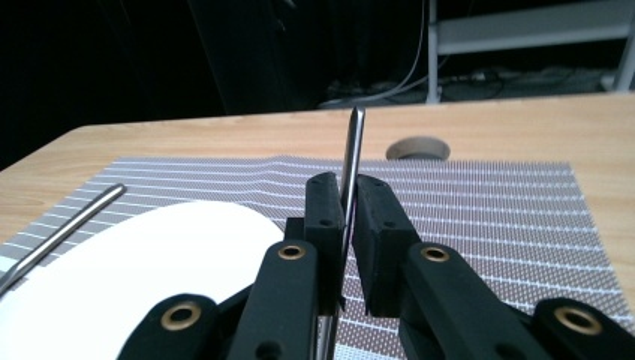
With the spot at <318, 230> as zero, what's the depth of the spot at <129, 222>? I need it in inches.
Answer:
It's 6.7 inches deeper.
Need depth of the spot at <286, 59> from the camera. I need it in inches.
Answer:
It's roughly 56.7 inches from the lens.
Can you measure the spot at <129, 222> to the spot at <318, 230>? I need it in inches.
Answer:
8.7 inches
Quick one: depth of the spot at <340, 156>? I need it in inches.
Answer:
It's roughly 11.2 inches from the lens.
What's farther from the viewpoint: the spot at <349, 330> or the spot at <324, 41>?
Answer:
The spot at <324, 41> is more distant.
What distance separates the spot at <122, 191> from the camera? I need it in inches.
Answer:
Around 12.6 inches.
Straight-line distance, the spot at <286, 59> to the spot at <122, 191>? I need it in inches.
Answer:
Estimated: 49.1 inches.
